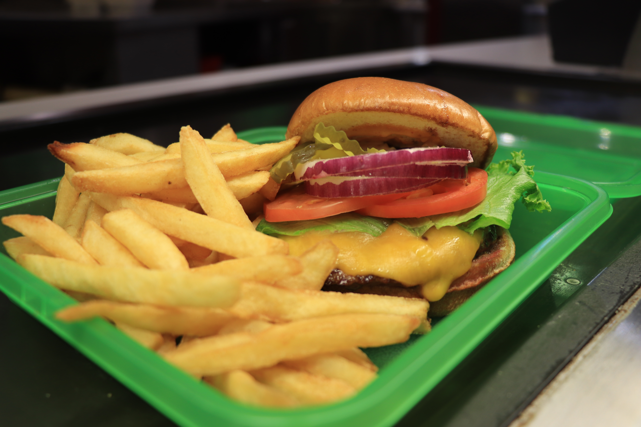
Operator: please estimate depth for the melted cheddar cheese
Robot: Approximately 36.1cm.
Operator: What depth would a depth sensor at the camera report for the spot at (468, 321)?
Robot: Approximately 28.7cm.
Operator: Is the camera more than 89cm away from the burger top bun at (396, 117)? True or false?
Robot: False.
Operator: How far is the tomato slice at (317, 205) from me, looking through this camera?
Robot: Approximately 38.1cm.
